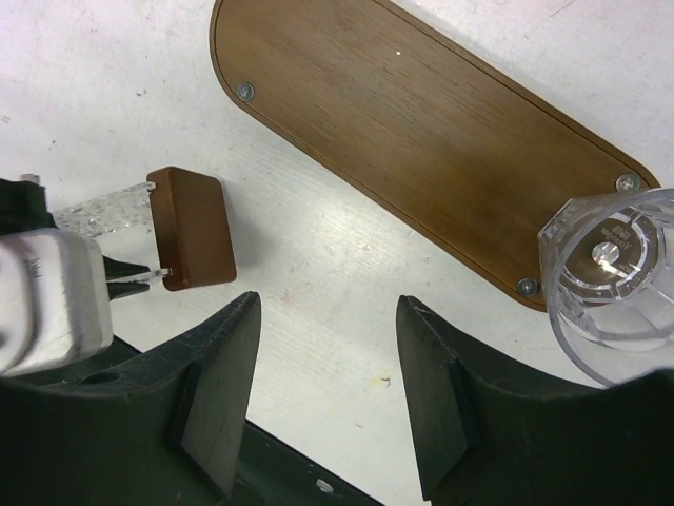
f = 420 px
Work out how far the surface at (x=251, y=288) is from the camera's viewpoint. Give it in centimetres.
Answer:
33.4 cm.
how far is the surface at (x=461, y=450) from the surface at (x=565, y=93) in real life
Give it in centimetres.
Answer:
24.2 cm.
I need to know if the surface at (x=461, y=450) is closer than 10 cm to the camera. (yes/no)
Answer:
Yes.
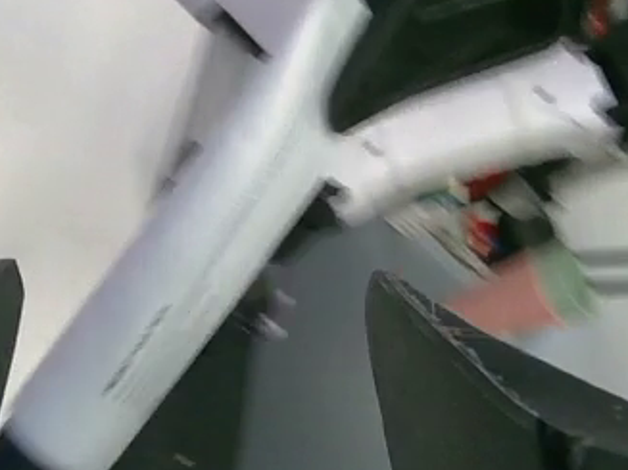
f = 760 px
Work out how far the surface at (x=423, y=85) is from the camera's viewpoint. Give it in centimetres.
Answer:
21.3 cm.
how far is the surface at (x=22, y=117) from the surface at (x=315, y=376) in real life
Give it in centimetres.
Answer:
35.5 cm.
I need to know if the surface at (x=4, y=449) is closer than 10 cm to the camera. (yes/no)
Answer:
No.
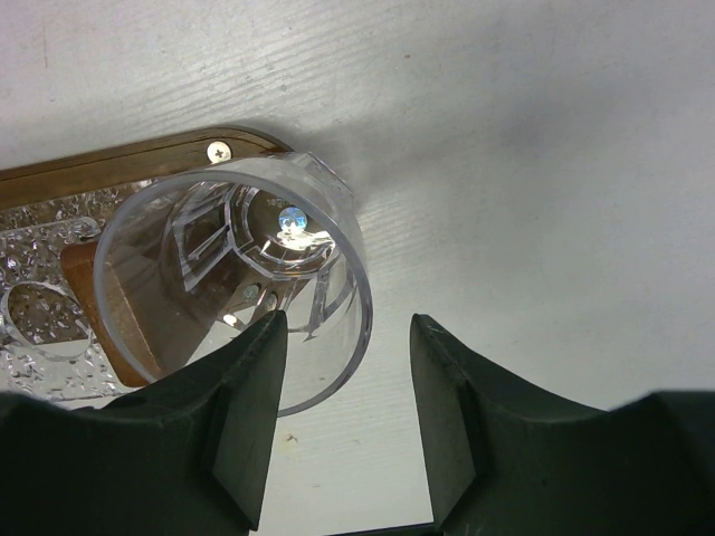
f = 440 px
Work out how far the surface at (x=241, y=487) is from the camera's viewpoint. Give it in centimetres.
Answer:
9.0 cm.
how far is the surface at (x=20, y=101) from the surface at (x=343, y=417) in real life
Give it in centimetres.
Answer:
26.1 cm.
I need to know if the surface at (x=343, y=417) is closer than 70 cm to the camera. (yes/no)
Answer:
Yes.
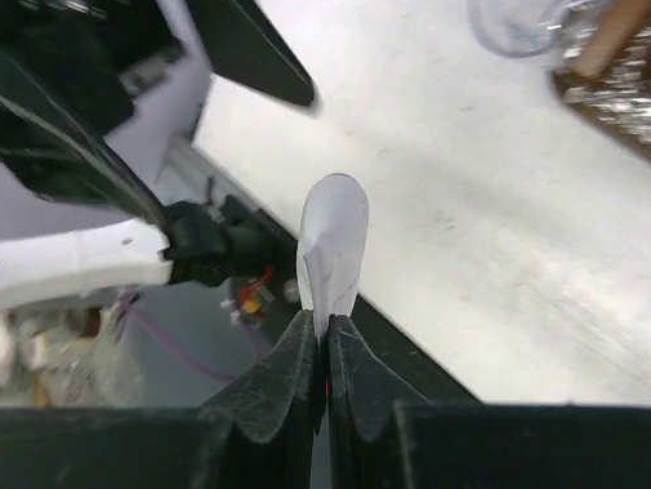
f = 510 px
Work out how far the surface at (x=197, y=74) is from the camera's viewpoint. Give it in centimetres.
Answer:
78.9 cm.
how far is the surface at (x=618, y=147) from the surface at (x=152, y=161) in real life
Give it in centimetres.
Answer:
67.4 cm.
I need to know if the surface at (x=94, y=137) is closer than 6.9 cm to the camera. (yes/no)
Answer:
No.
